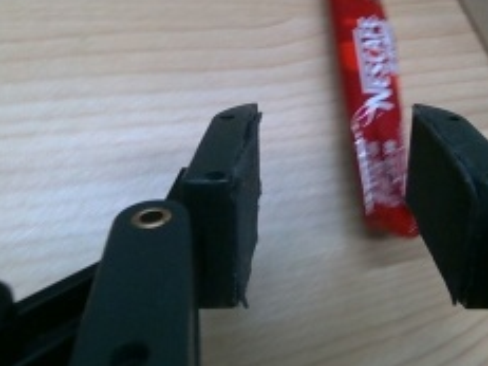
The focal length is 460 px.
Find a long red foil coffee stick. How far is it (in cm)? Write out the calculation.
Pixel: (364, 75)
Opposite edges: (340, 77), (398, 67)
Size in the image = sqrt((398 - 340)**2 + (77 - 67)**2) = 59 px
Physical size ~ 1.9 cm
Depth = focal length * physical size / size in the image = 460 * 1.9 / 59 = 14.8 cm
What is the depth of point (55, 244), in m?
0.117
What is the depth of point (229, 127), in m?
0.089
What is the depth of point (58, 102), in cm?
13.8
